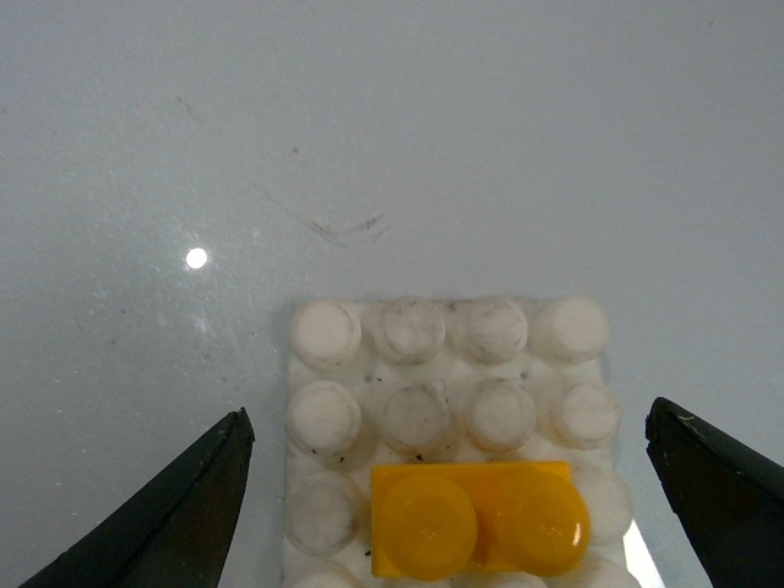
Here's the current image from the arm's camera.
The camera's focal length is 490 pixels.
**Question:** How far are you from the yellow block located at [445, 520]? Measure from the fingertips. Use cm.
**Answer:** Roughly 3.2 cm.

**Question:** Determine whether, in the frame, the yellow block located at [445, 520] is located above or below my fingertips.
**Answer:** Below.

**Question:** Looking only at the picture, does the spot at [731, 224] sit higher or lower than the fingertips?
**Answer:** Higher.

